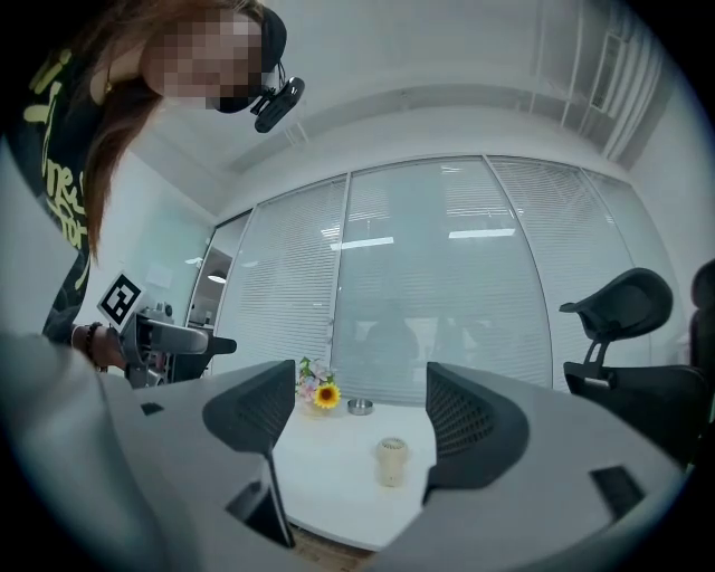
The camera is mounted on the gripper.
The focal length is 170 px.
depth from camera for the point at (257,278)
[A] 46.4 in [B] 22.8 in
A

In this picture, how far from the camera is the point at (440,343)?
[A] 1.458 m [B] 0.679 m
B

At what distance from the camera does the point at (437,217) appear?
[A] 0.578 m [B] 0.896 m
B

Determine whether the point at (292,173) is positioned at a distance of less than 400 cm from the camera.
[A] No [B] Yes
B

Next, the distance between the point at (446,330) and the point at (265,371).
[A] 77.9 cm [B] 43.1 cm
A

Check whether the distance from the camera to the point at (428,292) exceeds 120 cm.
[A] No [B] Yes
A

